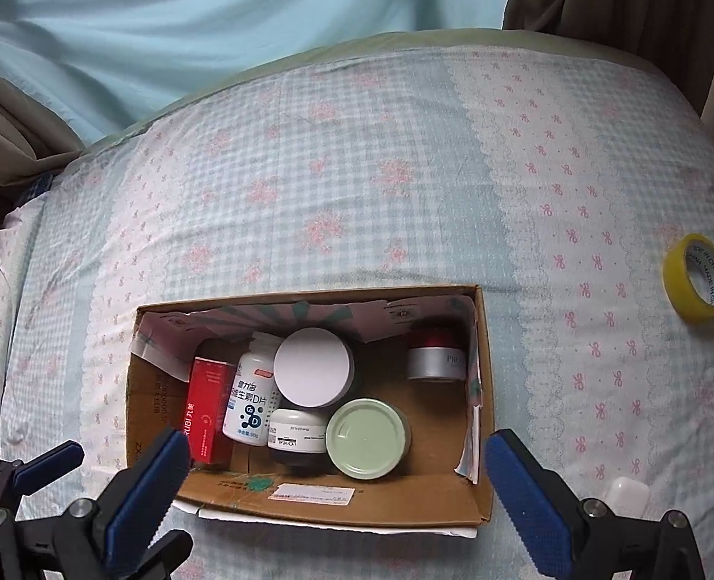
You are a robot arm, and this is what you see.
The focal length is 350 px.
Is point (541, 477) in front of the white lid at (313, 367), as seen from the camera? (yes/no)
yes

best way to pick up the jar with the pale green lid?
grip it by the sides, keep it upright

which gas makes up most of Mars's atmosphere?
carbon dioxide

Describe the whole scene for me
An open cardboard box holding a handful of jars, a bottle and a small carton sits on a patterned bed cover. Two dark gripper jaws with blue pads reach in from the bottom corners. Curtain-like fabric hangs at the back, and a few loose items lie off to the right.

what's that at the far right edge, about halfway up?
a yellow roll of tape

